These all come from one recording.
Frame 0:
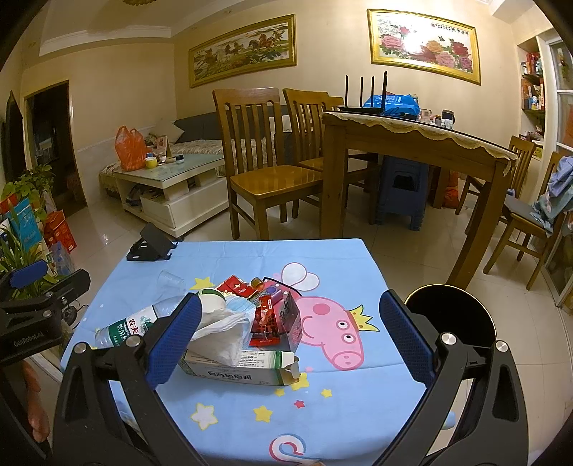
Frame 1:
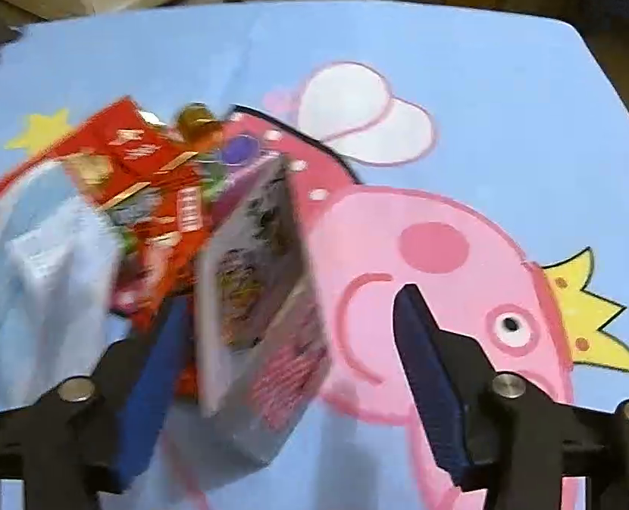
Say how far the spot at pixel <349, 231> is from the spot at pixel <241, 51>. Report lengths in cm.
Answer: 15.1cm
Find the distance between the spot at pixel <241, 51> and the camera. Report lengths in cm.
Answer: 26.7cm
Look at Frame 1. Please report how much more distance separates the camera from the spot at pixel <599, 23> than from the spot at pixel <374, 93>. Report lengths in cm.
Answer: 82.8cm
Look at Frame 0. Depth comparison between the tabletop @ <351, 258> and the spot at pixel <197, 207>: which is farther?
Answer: The spot at pixel <197, 207>
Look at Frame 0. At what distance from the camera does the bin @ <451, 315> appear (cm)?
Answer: 40.0cm
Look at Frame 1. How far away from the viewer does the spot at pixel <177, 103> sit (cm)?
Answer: 24.6cm
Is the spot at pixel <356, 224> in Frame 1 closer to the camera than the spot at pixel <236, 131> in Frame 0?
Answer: Yes
